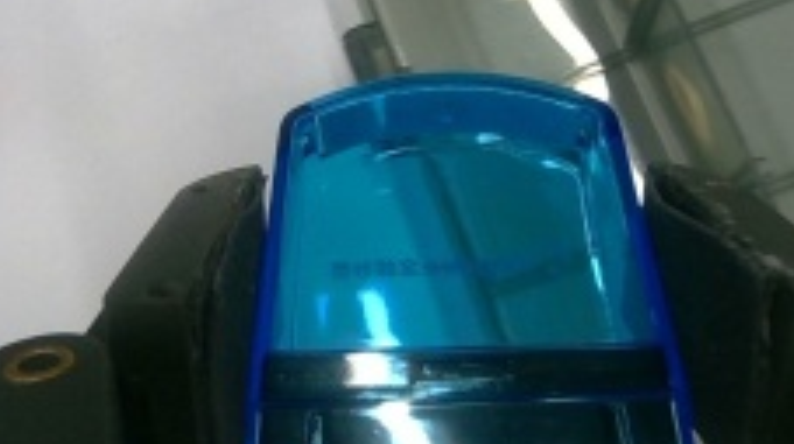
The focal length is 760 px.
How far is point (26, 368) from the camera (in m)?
0.071
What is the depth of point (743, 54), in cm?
20.6
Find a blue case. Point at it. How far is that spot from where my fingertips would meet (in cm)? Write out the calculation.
Where the fingertips would meet: at (457, 285), depth ≈ 11.2 cm
Blue case: at (463, 295), depth ≈ 8.9 cm
Ahead = object depth - fingertip depth = 8.9 - 11.2 = -2.3 cm
Right of the fingertips ≈ -0.1 cm
Down from the fingertips ≈ 0.0 cm
Distance = √(ahead² + right² + down²) = √((-2.3)² + (-0.1)² + 0.0²) = 2.3 cm
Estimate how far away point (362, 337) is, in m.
0.087
